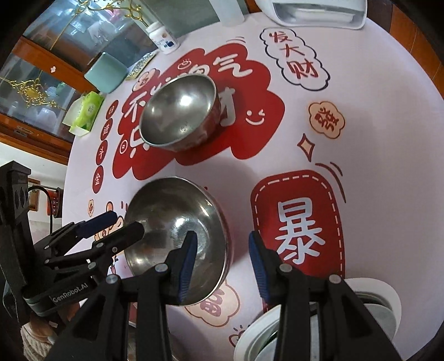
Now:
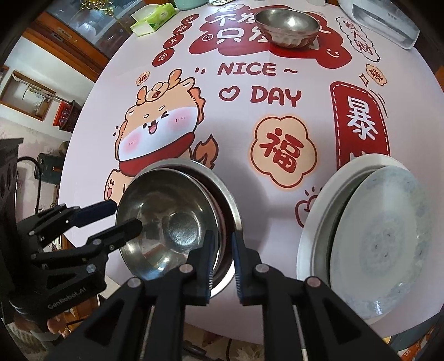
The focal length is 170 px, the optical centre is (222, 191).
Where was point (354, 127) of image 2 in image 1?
[286, 251]
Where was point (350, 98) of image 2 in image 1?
[281, 204]
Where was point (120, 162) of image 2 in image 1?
hidden
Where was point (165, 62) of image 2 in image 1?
[100, 188]
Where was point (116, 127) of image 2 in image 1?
hidden
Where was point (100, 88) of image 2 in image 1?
[68, 206]
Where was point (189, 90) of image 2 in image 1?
hidden
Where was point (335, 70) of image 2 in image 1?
[258, 156]
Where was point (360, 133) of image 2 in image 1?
[295, 257]
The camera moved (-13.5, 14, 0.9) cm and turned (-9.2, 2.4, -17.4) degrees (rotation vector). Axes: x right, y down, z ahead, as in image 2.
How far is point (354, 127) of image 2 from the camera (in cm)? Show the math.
Match in image 1: (286, 251)
Lens distortion: too large to triangulate
Depth: about 16.5 cm
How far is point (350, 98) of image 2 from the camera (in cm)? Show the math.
Match in image 1: (281, 204)
Lens distortion: too large to triangulate
Depth: about 16.9 cm
